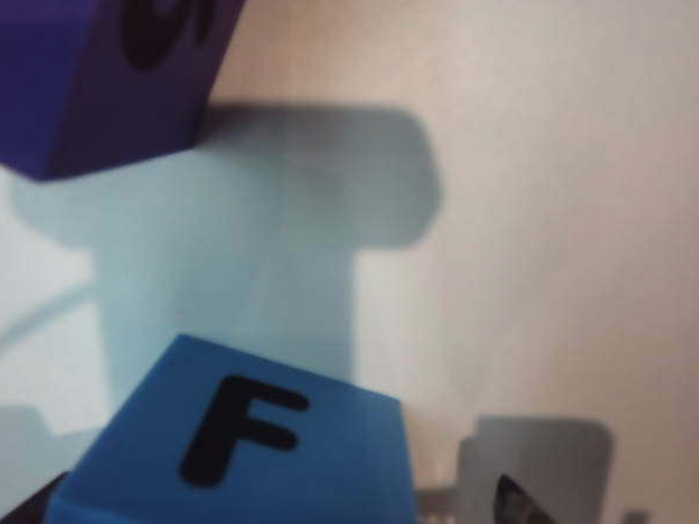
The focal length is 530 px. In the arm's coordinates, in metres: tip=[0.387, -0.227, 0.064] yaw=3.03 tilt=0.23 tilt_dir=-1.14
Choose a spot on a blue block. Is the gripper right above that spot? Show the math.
Blue block: pixel (242, 468)
Going straight down, the gripper lands at: (309, 412)
Offset right in the picture ≈ -0.003 m
Offset up in the picture ≈ 0.013 m (measured in the arm's xy plane; from this camera angle, the point appears below the landing spot)
Picture right, in the arm's axes = (cos(yaw), sin(yaw)) = (cos(3.03), sin(3.03)) = (-0.994, 0.111)
Picture up, in the arm's axes = (-sin(yaw), cos(yaw)) = (-0.111, -0.994)
Move = offset right · picture right + offset up · picture up = -0.003 · (-0.994, 0.111) + 0.013 · (-0.111, -0.994) = (0.002, -0.013) m
New position = tip + move = (0.387, -0.227) + (0.002, -0.013) = (0.389, -0.240) m
Length of the move = √(0.002² + (-0.013)²) = 0.013 m
Lined up (within 0.02 m)? 0.013 < 0.02, so yes
